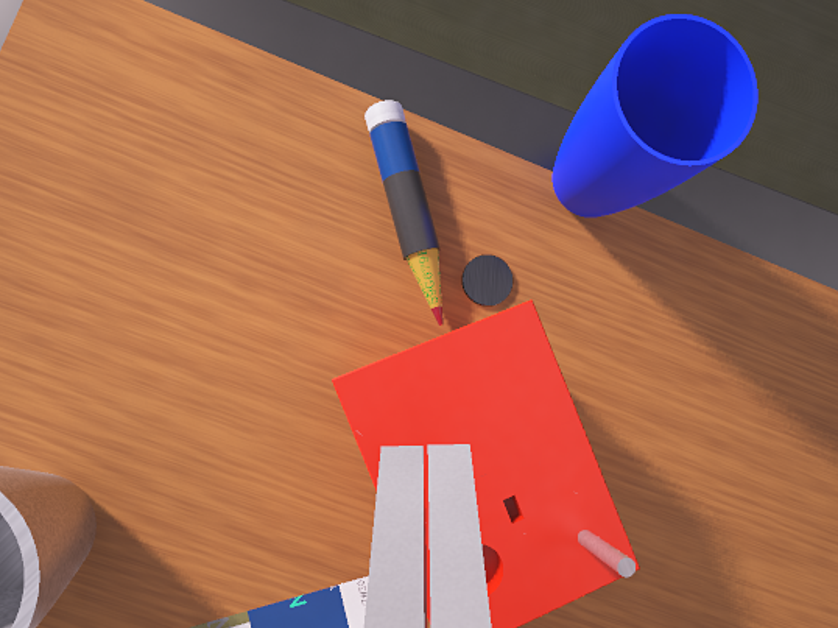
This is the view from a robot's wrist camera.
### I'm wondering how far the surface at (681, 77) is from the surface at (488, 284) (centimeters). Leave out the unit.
10

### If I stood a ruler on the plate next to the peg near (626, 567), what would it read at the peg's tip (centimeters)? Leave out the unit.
3

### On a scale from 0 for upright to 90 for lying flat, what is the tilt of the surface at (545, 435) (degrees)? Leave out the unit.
90

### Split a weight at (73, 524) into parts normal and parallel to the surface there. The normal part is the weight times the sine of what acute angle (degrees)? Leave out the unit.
13

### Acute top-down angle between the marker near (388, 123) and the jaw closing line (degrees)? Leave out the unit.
76

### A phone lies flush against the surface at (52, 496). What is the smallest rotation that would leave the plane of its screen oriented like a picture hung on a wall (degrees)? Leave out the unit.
12

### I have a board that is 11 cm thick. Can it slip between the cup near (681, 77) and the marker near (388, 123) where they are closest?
no

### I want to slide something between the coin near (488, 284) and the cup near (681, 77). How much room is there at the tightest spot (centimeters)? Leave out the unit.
4

